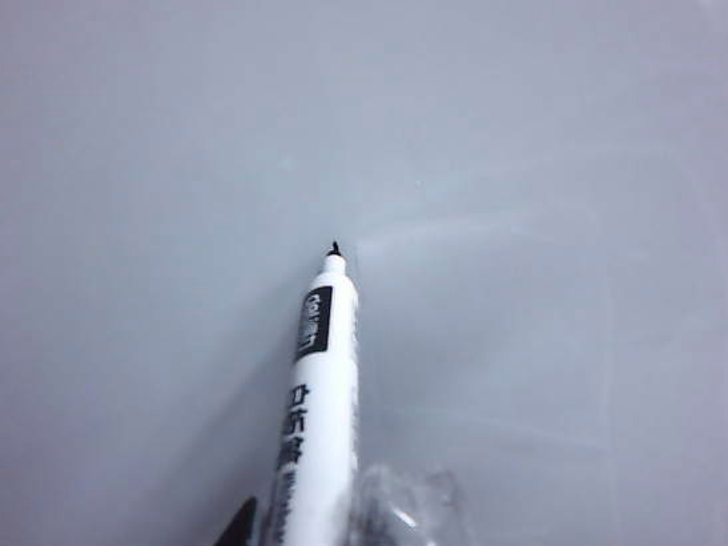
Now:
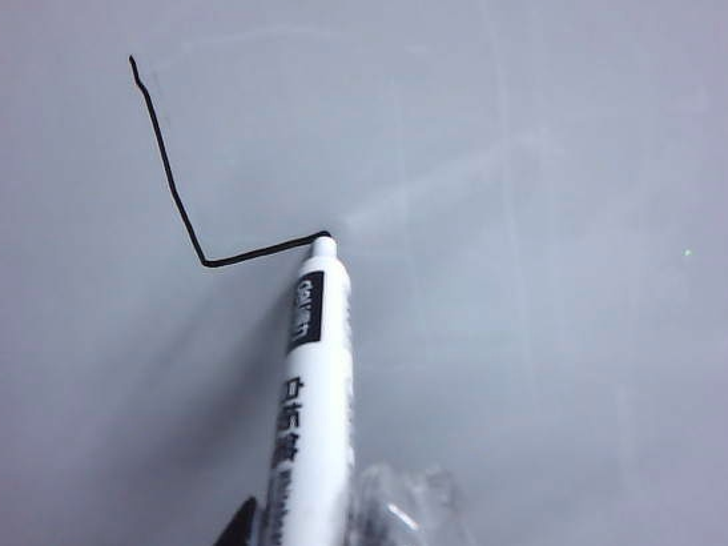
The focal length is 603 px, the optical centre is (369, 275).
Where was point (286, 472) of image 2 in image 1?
on the gripper
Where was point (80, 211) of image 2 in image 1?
hidden
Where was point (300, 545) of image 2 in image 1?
moved
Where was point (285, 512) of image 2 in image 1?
on the gripper
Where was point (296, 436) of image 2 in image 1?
on the gripper
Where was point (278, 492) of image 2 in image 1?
on the gripper
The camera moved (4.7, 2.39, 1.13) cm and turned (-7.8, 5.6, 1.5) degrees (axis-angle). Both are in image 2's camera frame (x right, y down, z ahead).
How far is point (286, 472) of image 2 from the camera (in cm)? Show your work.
In image 1: it moves with the camera, so can't triangulate
Estimated depth: about 9.8 cm
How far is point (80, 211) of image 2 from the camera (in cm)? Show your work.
In image 1: hidden, so can't triangulate
Estimated depth: about 17.8 cm
